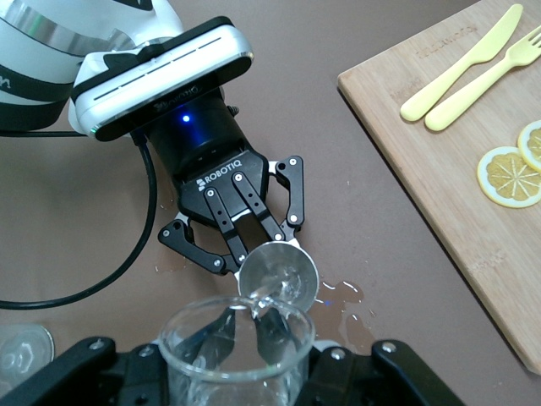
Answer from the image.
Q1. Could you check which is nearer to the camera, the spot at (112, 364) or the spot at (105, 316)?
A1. the spot at (112, 364)

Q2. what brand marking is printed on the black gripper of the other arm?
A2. robotiq

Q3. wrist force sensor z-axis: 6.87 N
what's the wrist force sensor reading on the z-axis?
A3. 6.87 N

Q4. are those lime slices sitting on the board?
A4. no, the slices on the board are yellow and look like lemon.

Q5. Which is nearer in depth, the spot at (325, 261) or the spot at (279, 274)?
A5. the spot at (279, 274)

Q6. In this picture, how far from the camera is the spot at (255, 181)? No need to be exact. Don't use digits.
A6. nine inches

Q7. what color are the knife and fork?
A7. pale yellow

